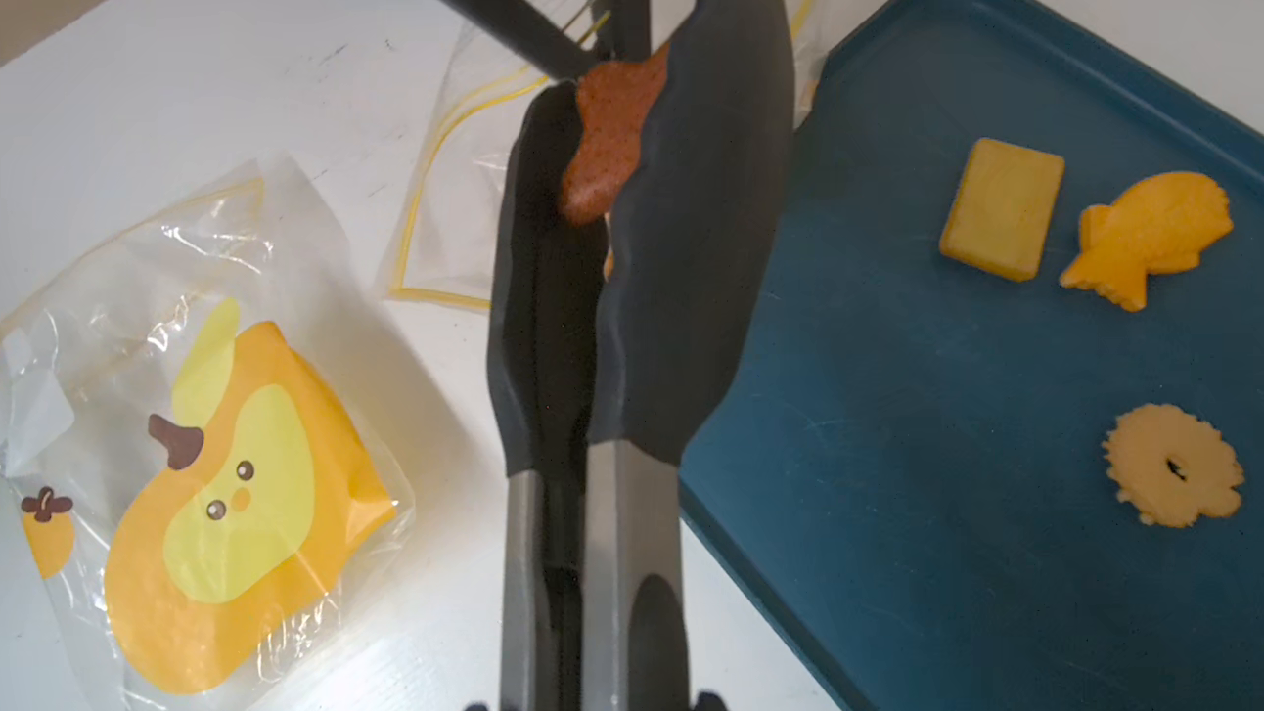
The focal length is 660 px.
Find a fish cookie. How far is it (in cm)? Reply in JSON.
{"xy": [1149, 232], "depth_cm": 25.0}
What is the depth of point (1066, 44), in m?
0.296
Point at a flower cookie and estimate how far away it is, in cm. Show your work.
Position in the image: (1177, 466)
Edges: (1113, 479), (1233, 449)
Size in the image = √((1233 − 1113)² + (479 − 449)²) = 124 px
Actual size ≈ 4.3 cm
Depth = focal length × actual size / size in the image = 660 × 4.3 / 124 = 22.9 cm
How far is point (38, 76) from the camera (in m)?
0.407
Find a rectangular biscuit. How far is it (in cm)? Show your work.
Position in the image: (1001, 219)
Edges: (985, 271), (1017, 146)
Size in the image = √((1017 − 985)² + (271 − 146)²) = 129 px
Actual size ≈ 5.5 cm
Depth = focal length × actual size / size in the image = 660 × 5.5 / 129 = 28.1 cm
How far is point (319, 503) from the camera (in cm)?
24.6
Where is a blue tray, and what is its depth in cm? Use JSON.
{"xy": [1050, 654], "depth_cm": 22.4}
